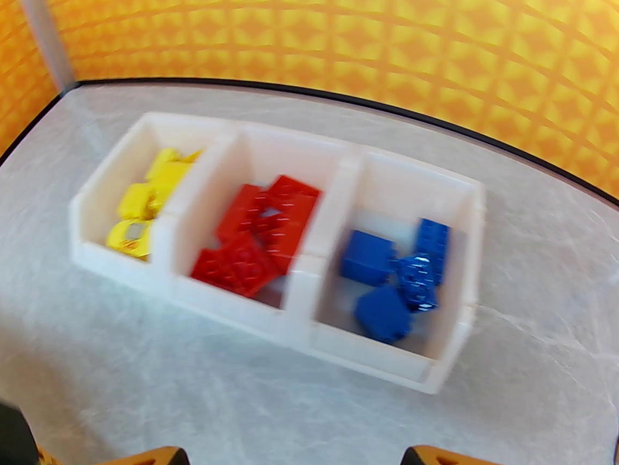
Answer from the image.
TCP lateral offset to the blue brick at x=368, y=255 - right 2.6 in
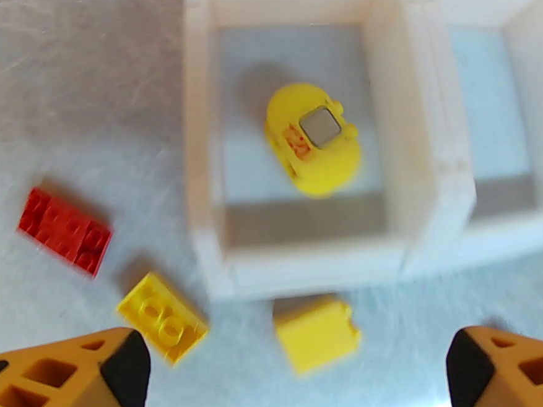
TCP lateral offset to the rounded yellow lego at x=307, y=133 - right 0.9 in
